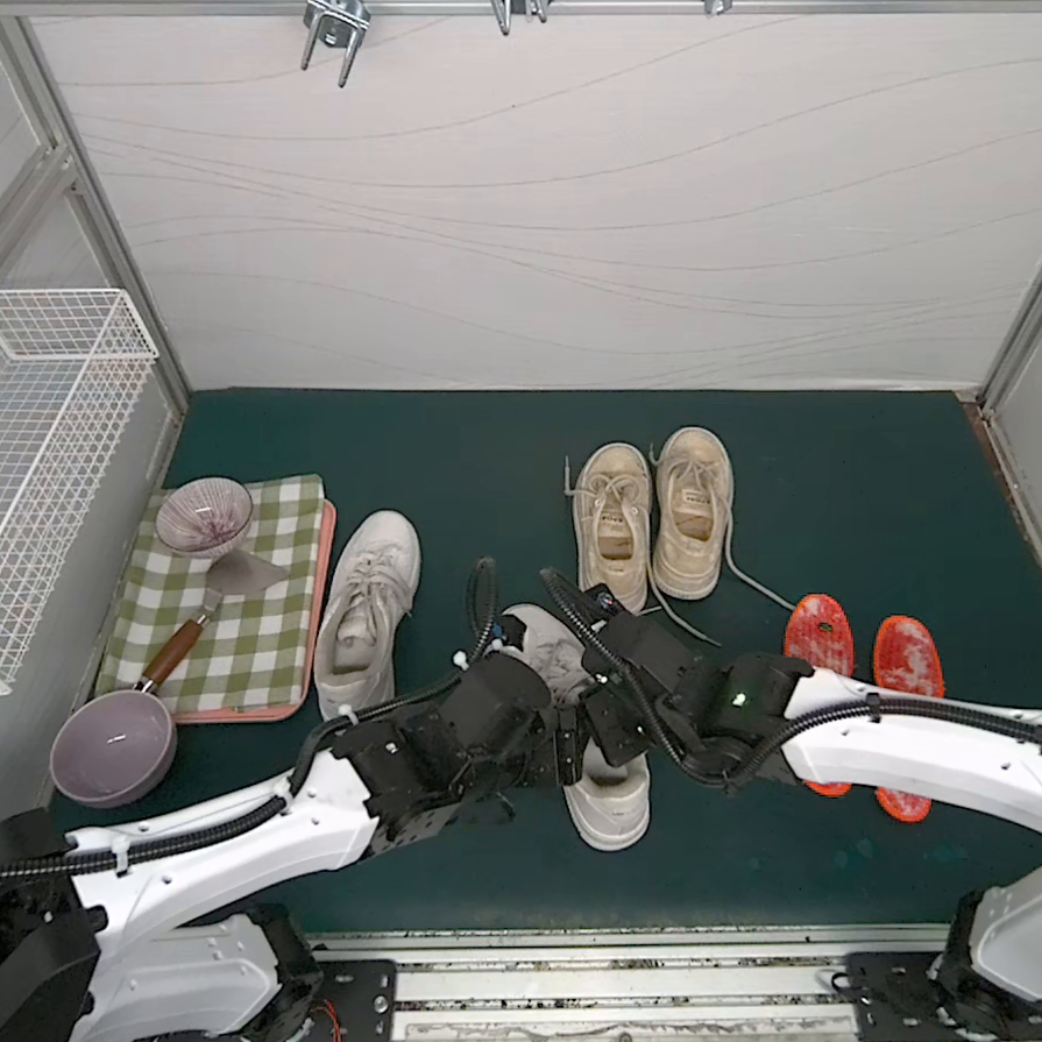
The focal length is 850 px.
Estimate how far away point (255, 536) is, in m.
1.078
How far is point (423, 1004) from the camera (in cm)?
76.6
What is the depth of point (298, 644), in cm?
97.0
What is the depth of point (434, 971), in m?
0.780
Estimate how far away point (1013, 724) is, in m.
0.493
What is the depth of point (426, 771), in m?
0.607
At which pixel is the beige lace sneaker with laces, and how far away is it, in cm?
(695, 486), 105.2 cm
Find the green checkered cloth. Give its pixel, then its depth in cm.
(256, 653), 96.6 cm
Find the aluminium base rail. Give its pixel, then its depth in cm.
(477, 1006), 76.5 cm
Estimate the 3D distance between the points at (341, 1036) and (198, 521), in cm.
60.9
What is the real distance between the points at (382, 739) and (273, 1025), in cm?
24.9
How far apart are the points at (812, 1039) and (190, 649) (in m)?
0.740
